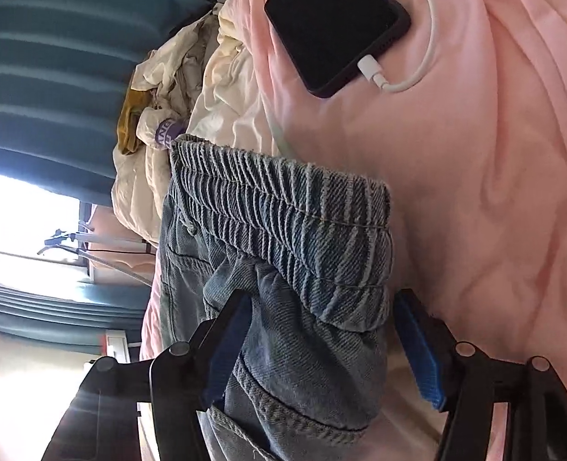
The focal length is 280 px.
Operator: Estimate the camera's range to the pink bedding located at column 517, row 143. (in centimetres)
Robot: Depth: 6.9 centimetres.
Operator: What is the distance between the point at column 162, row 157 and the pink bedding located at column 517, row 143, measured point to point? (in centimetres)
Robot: I'd say 90.6 centimetres.
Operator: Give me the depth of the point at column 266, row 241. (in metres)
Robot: I'd estimate 0.114 metres.
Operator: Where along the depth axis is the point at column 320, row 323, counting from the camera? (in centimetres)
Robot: 9.6 centimetres.
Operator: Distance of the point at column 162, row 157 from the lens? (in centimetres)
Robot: Roughly 81.5 centimetres.
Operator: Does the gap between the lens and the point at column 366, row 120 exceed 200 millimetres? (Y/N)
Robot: N
